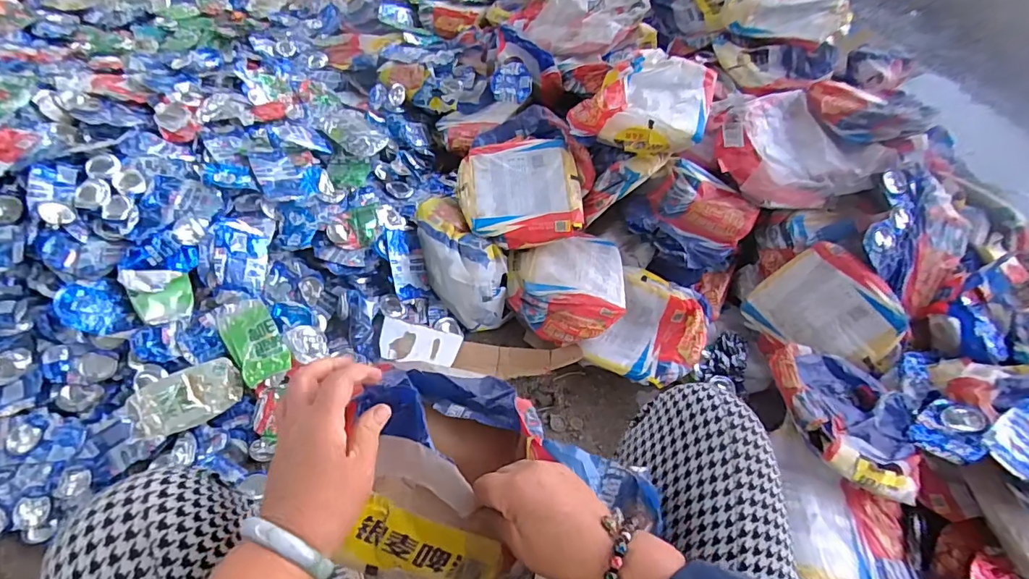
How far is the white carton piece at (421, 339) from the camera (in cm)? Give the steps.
Edge pixels: (379, 336), (456, 356)
Actual size ≈ 16.0 cm
Size in pixels = √((456 - 379)² + (356 - 336)²) = 80 px
Focal length ≈ 490 px
Distance = focal length · actual size / size in pixels = 490 · 16.0 / 80 = 98.0 cm
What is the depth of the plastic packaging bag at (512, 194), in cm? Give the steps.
Edge pixels: (456, 193), (584, 193)
Actual size ≈ 27.5 cm
Size in pixels = 584 - 456 = 128 px
Distance = focal length · actual size / size in pixels = 490 · 27.5 / 128 = 105.3 cm
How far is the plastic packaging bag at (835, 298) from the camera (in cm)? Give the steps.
Edge pixels: (747, 295), (895, 358)
Actual size ≈ 31.0 cm
Size in pixels = √((895 - 747)² + (358 - 295)²) = 161 px
Distance = focal length · actual size / size in pixels = 490 · 31.0 / 161 = 94.3 cm
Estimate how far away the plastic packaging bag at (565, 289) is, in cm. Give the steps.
Edge pixels: (507, 288), (624, 288)
Actual size ≈ 24.3 cm
Size in pixels = 624 - 507 = 117 px
Distance = focal length · actual size / size in pixels = 490 · 24.3 / 117 = 101.8 cm
